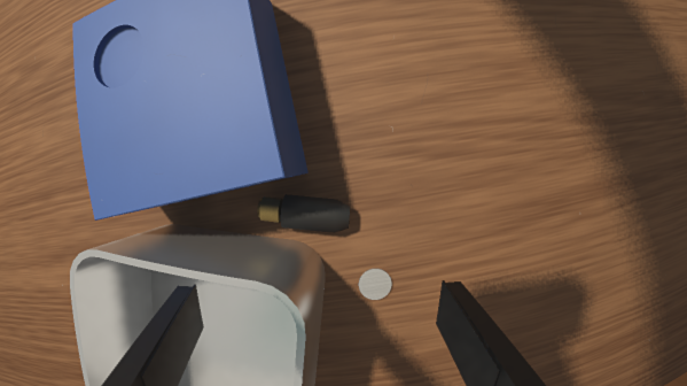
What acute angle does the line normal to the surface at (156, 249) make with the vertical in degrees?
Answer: 90 degrees.
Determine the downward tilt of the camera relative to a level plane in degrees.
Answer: 85 degrees.
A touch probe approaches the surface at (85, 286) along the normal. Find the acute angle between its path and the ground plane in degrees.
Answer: 0 degrees.
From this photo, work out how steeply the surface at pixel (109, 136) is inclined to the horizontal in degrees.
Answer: 0 degrees.
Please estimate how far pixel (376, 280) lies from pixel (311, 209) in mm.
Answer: 57 mm.
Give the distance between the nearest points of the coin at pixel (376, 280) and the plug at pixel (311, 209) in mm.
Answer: 29 mm.
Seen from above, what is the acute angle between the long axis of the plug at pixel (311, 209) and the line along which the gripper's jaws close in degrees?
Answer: 6 degrees.
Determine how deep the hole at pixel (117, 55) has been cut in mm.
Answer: 4 mm.
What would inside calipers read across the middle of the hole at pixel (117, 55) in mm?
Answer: 31 mm.
